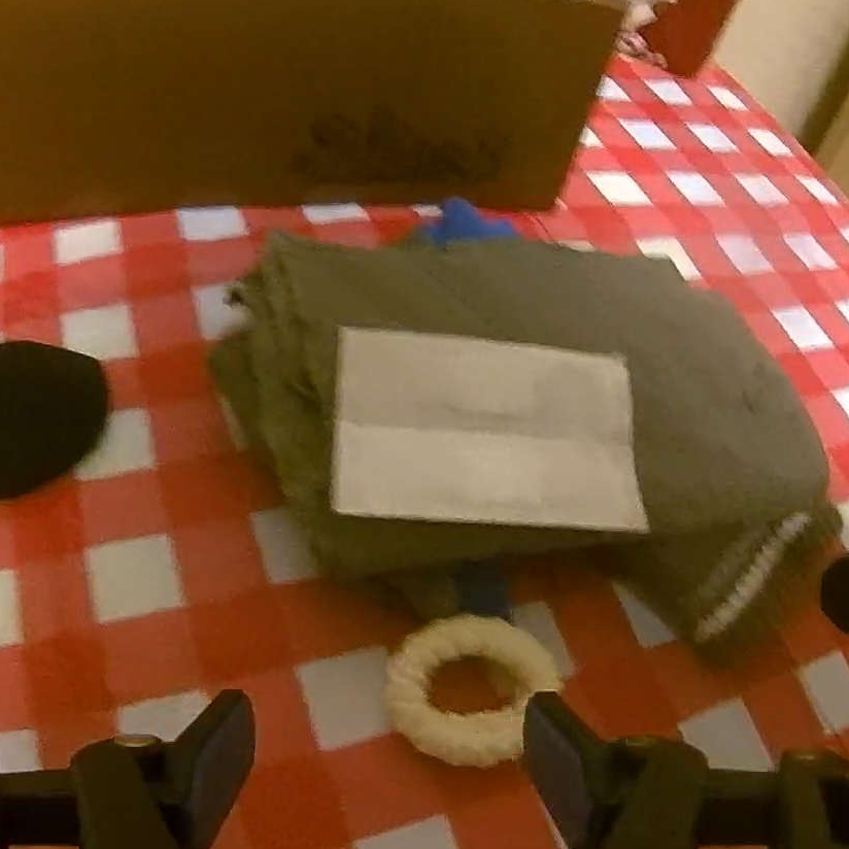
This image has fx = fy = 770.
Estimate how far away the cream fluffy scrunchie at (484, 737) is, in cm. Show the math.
True size ~ 4.3 cm
Edge pixels: (428, 754), (505, 621)
Size in the image = sqrt((505 - 428)**2 + (754 - 621)**2) = 154 px
Distance = focal length * true size / size in the image = 770 * 4.3 / 154 = 21.5 cm
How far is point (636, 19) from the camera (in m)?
0.436
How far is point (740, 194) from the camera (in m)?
0.394
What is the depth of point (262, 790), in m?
0.203
